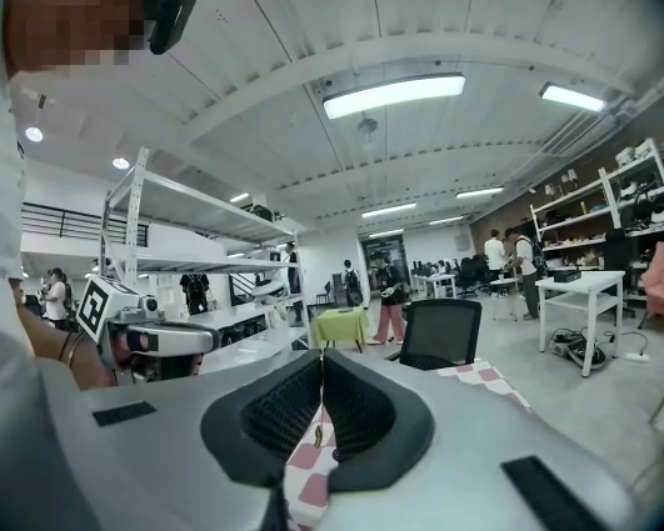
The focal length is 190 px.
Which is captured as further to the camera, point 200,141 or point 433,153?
point 433,153

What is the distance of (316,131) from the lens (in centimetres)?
193.9

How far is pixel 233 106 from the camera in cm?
120.1

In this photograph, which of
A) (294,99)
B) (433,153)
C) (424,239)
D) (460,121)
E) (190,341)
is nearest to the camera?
(190,341)

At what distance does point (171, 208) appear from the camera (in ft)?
3.487

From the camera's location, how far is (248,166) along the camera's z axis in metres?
2.343

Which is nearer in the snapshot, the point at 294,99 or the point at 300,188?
the point at 294,99

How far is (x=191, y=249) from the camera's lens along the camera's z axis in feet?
13.875

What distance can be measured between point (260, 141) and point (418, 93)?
1763 millimetres

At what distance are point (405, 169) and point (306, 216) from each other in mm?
2478

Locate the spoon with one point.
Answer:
[318, 435]

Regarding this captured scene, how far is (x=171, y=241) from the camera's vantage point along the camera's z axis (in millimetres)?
4395

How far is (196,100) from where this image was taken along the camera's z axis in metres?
1.114

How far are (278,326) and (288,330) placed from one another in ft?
0.929

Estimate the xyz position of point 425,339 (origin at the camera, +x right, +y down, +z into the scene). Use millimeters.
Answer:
(565, 446, 1047)

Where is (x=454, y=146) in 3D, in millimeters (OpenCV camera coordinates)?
(1995, -1878, 2435)

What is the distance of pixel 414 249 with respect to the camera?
5.504 meters

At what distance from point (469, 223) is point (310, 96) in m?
5.894
